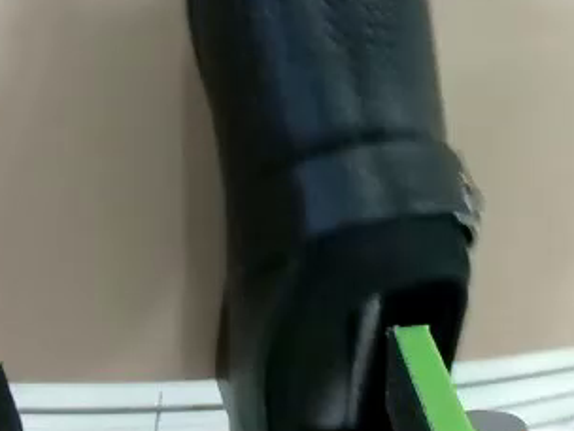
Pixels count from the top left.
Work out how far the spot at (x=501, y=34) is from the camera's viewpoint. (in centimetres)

28.5

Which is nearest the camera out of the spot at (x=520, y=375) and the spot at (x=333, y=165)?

spot at (x=333, y=165)

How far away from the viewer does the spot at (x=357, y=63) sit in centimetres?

18.9

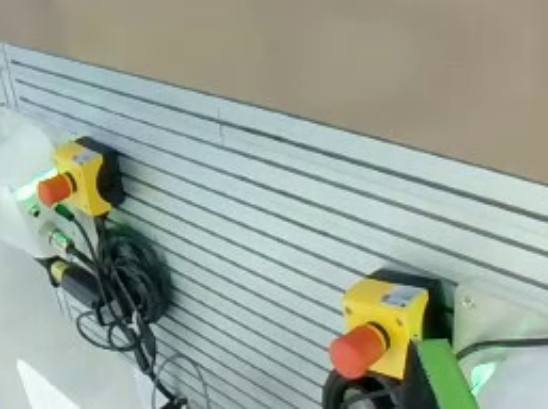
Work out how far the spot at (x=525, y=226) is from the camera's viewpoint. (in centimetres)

58.3

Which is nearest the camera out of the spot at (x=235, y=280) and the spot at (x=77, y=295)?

spot at (x=235, y=280)

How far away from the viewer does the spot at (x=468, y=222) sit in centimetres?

62.5

